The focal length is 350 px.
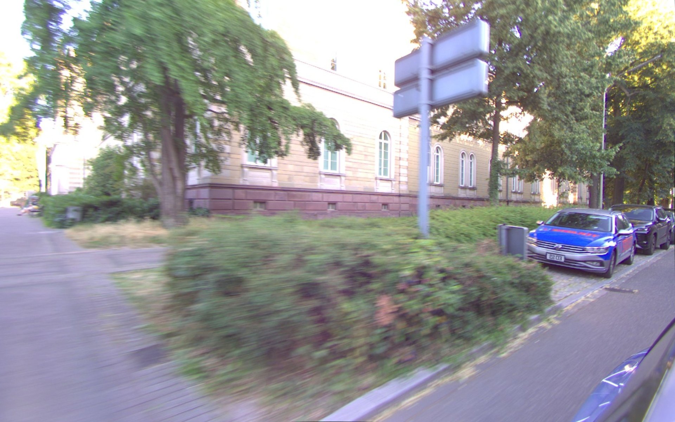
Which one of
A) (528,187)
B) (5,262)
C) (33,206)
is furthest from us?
(528,187)

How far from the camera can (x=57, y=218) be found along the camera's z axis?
535 inches

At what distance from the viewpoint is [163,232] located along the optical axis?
10.2m

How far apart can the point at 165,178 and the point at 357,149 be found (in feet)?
47.3

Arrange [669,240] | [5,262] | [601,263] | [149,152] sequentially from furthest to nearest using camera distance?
1. [669,240]
2. [149,152]
3. [601,263]
4. [5,262]

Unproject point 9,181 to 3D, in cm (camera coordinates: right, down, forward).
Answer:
(-6034, -461, 6515)

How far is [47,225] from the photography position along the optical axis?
579 inches

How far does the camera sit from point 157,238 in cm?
966

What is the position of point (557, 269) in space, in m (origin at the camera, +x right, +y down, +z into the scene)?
(5.19, 1.39, 8.07)

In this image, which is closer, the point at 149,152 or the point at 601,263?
the point at 601,263

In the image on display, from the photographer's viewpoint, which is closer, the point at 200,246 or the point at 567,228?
the point at 200,246

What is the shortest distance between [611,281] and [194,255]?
8.31 meters

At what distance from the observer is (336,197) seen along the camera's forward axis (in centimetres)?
2200

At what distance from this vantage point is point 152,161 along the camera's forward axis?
36.5ft

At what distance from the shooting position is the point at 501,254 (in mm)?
5517

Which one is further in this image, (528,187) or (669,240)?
(528,187)

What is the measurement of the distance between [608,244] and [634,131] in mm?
17790

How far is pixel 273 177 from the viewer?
19.1 meters

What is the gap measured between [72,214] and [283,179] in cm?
968

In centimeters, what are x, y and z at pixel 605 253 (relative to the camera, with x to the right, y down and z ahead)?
(594, 96, 759)

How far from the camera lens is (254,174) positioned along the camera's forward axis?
1835 centimetres

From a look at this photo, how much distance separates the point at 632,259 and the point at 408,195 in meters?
17.5

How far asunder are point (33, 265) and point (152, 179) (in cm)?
503
